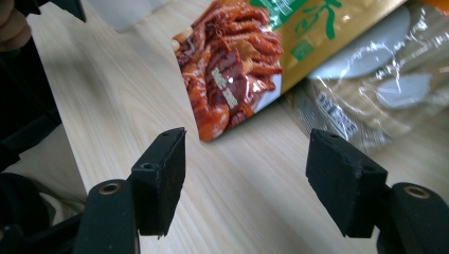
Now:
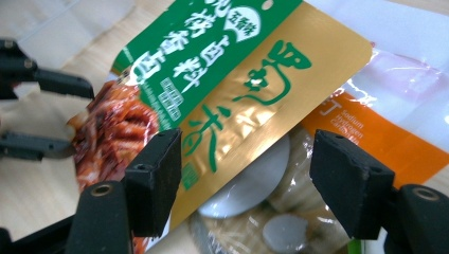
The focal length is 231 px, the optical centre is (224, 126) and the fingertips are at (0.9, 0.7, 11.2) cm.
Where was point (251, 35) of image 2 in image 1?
out of view
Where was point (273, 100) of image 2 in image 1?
out of view
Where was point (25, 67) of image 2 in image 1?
out of view
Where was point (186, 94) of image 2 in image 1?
out of view
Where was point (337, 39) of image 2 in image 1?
out of view
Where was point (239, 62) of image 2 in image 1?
out of view
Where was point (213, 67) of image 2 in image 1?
out of view
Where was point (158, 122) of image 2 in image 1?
[269, 16]
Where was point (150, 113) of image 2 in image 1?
[262, 12]
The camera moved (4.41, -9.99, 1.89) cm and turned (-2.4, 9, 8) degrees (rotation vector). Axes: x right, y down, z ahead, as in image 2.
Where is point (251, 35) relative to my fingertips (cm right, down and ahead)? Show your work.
In image 1: out of view, so can't triangulate
Depth ≈ 15.5 cm
Right of the camera = (x − centre x) × depth / focal length = (251 − 224) × 15.5 / 231 = 1.8 cm
Down from the camera = (y − centre y) × depth / focal length = (35 − 126) × 15.5 / 231 = -6.1 cm
From the fingertips = (right, down, depth) − fingertips = (1.8, -6.1, 15.5) − (0.9, 0.7, 11.2) = (0.9, -6.8, 4.3) cm
Is that point where the fingertips would close? no
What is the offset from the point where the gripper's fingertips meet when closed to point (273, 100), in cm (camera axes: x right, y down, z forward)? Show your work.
In image 1: out of view, so can't triangulate
Depth ≈ 13.4 cm
Right of the camera = (x − centre x) × depth / focal length = (273 − 224) × 13.4 / 231 = 2.8 cm
Down from the camera = (y − centre y) × depth / focal length = (100 − 126) × 13.4 / 231 = -1.5 cm
From the fingertips = (right, down, depth) − fingertips = (2.8, -1.5, 13.4) − (0.9, 0.7, 11.2) = (1.9, -2.2, 2.2) cm
Is that point where the fingertips would close? no
